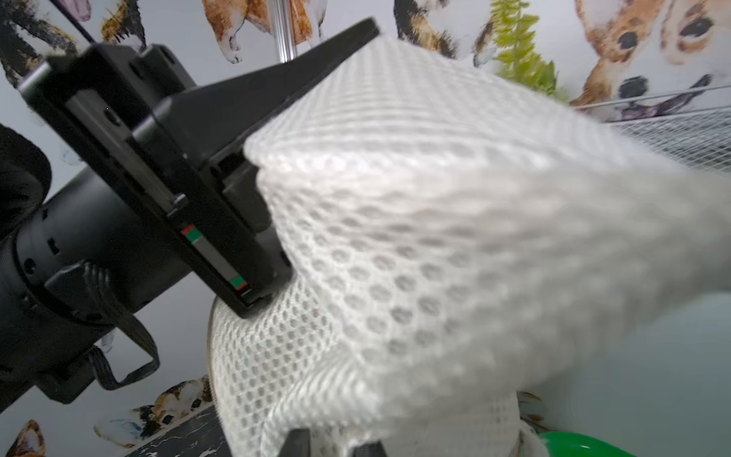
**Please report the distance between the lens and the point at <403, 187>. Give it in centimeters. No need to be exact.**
Around 6 cm

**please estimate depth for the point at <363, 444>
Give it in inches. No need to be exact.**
Around 3 in

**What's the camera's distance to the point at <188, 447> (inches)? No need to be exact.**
Around 22 in

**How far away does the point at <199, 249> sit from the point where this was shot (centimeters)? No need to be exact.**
Around 13 cm

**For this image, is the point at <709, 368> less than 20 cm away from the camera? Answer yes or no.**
No

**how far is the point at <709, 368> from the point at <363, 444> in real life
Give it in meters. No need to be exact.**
Around 0.56 m

